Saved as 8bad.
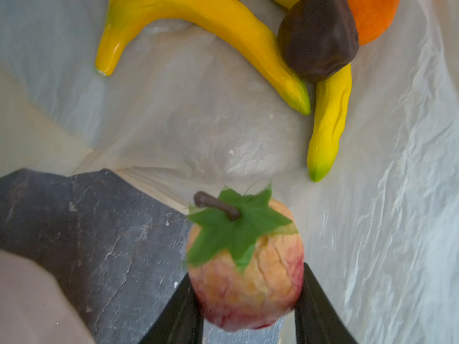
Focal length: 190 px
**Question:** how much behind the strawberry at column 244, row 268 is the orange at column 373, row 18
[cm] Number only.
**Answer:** 9.4

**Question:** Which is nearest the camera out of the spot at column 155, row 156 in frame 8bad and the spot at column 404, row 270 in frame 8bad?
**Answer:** spot at column 155, row 156 in frame 8bad

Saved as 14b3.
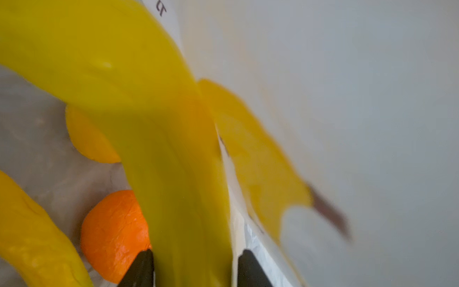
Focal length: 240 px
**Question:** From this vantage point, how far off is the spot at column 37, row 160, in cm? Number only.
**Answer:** 13.5

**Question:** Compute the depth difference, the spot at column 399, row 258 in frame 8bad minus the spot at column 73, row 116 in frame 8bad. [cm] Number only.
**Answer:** 4.9

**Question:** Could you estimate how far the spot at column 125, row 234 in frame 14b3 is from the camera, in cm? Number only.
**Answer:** 14.0

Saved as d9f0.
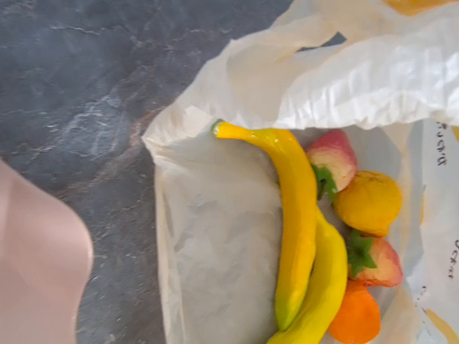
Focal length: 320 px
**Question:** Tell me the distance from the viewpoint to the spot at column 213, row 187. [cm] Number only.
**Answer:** 27.1

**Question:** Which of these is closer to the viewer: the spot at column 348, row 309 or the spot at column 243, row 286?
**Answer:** spot at column 243, row 286

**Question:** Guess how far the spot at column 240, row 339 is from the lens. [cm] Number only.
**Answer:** 28.0

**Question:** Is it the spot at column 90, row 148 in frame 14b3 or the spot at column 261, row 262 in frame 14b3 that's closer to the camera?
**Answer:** spot at column 90, row 148 in frame 14b3

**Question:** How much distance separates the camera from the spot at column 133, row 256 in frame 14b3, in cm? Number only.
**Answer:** 14.1

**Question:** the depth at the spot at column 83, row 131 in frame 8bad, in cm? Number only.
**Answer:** 17.7

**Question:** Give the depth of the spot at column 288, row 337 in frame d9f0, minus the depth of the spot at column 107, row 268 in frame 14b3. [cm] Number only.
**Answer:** 15.1

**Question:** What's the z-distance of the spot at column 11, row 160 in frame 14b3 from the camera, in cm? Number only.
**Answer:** 12.3

